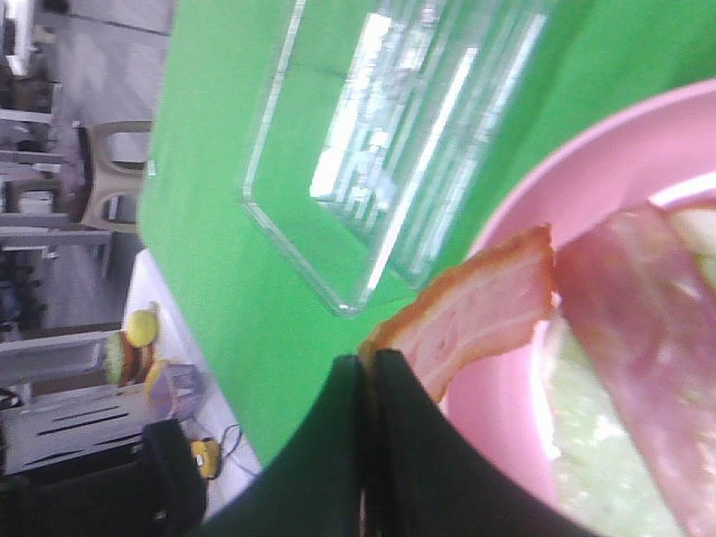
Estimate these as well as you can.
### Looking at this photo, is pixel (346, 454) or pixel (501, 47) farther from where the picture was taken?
pixel (501, 47)

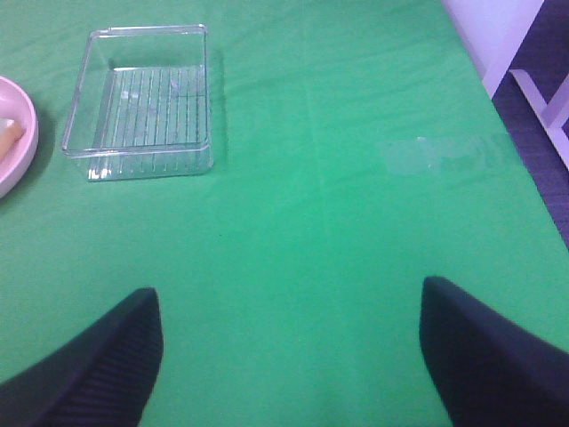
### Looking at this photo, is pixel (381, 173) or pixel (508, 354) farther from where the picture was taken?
pixel (381, 173)

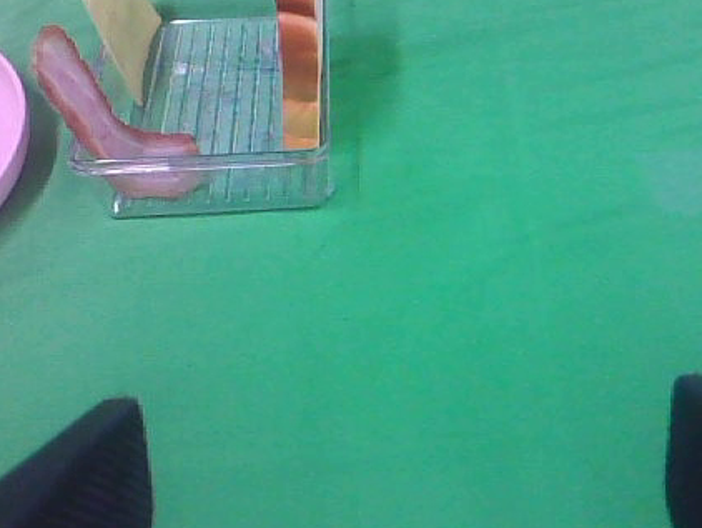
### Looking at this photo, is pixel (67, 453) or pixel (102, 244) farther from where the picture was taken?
pixel (102, 244)

